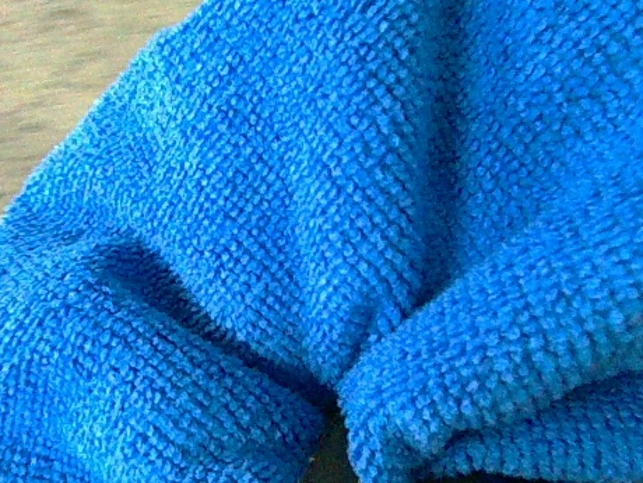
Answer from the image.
State how much farther from the camera the point at (35,146) is than the point at (404,184). (Unit: cm) Just the number.

6

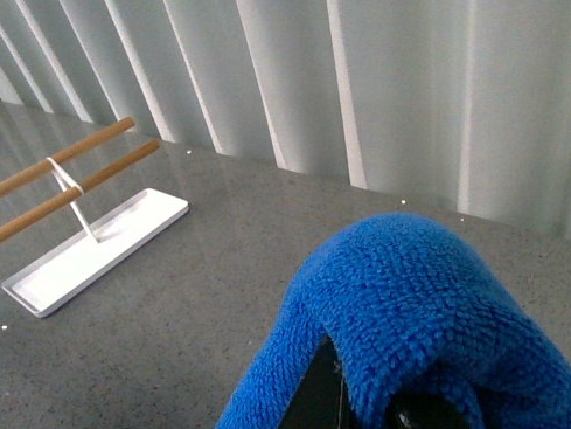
State how much farther from the camera the point at (81,111) is than the point at (115,167). (Unit: cm) Just the number.

48

